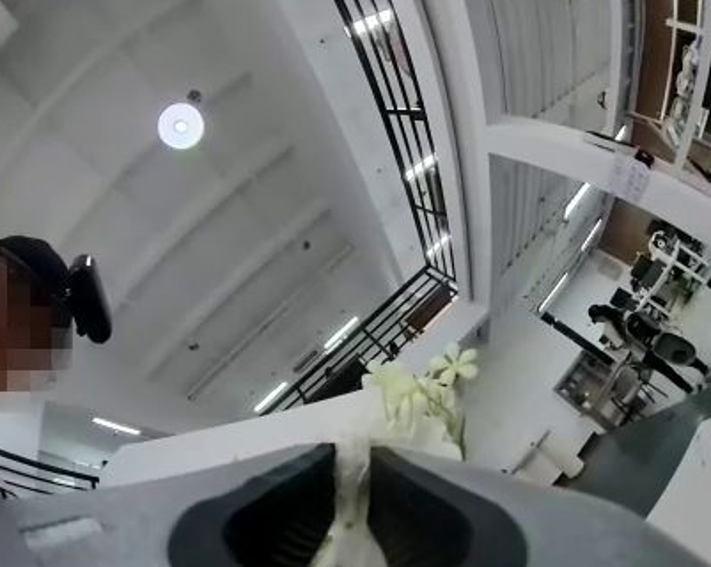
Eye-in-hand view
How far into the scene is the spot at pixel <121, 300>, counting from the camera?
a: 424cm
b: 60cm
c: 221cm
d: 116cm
a

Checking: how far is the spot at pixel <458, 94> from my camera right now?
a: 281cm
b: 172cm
b

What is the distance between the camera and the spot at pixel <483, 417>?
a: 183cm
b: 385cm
b

